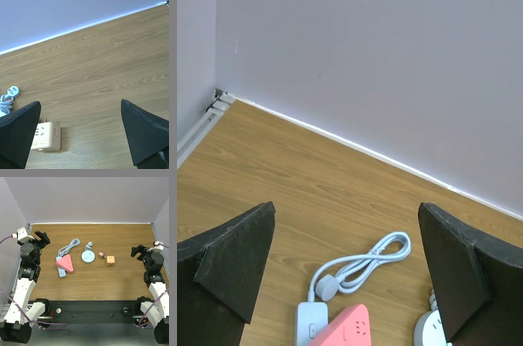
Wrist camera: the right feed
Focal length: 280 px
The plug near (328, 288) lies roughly 12 inches from the fingertips.
